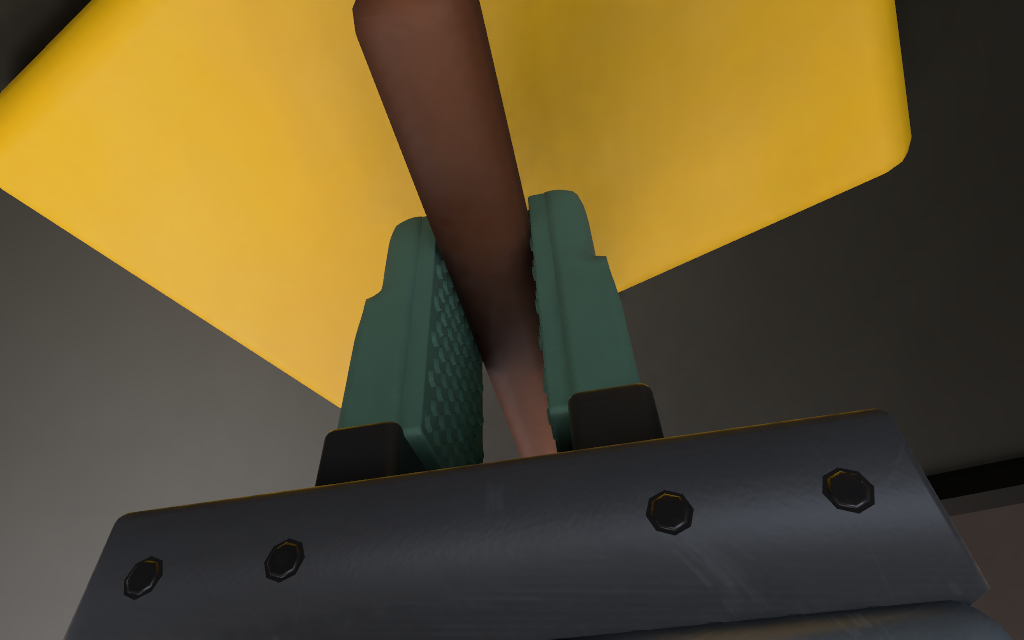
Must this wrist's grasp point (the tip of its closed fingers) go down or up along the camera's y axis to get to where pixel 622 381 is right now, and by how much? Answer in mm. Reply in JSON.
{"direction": "down", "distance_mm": 20}

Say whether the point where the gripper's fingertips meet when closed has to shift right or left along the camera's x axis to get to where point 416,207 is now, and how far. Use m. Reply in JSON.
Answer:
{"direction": "left", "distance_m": 0.025}

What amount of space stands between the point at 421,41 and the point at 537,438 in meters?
0.104

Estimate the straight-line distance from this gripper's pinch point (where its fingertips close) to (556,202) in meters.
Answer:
0.025

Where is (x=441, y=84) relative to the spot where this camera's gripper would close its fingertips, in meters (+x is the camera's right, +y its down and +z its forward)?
(-0.008, -0.023, -0.048)

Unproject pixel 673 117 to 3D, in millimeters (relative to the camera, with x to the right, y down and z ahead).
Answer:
(41, -52, 148)

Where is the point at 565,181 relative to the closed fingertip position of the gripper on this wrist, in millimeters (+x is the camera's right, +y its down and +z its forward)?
(17, -27, 29)

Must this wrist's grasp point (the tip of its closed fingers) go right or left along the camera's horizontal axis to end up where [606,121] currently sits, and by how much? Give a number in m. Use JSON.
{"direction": "right", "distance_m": 0.026}

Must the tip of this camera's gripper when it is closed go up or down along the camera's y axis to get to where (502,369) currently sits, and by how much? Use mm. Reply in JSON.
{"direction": "down", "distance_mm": 22}

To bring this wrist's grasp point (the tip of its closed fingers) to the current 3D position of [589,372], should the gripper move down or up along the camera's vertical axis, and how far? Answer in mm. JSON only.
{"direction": "down", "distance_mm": 19}

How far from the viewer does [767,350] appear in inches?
10.36

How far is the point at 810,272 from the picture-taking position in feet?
0.750

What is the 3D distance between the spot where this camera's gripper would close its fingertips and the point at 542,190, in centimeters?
4.1

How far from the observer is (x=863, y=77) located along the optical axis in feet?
0.466

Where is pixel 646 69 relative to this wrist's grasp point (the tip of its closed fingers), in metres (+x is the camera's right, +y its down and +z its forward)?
(0.034, -0.049, 0.007)

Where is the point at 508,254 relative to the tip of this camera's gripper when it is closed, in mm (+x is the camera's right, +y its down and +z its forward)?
(2, -1, -24)

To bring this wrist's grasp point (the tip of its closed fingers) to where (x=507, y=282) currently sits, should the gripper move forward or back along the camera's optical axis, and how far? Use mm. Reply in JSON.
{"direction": "back", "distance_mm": 19}

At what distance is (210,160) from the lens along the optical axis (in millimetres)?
151
